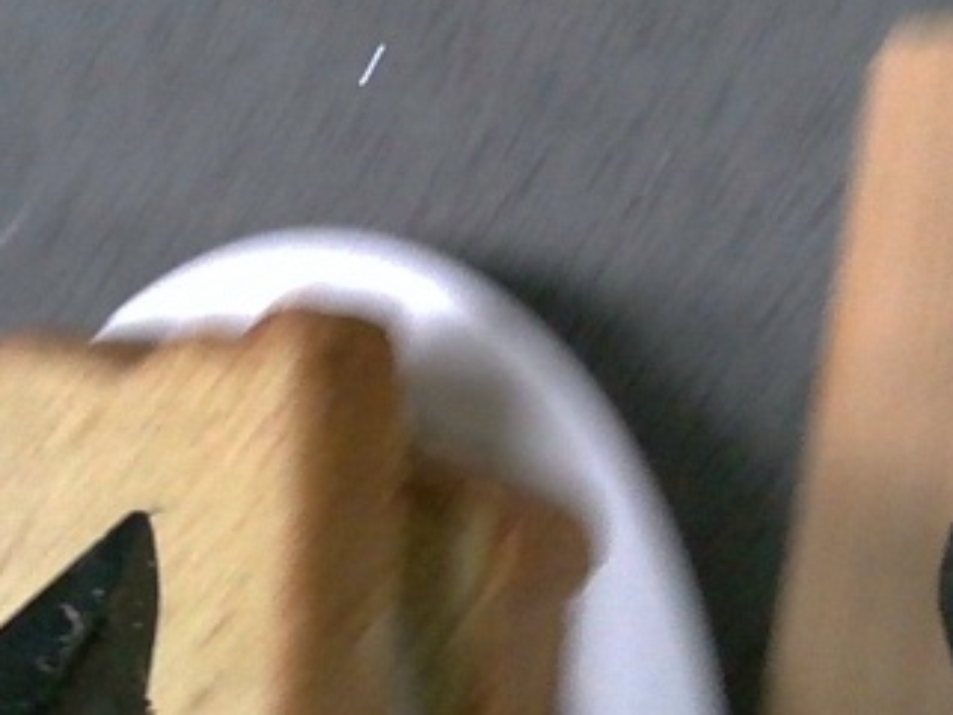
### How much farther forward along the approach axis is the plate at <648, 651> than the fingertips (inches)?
1.9 inches forward.

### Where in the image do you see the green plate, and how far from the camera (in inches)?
No green plate in view, so I can't say.

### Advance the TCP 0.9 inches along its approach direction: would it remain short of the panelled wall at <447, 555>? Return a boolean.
I can't see the panelled wall here.

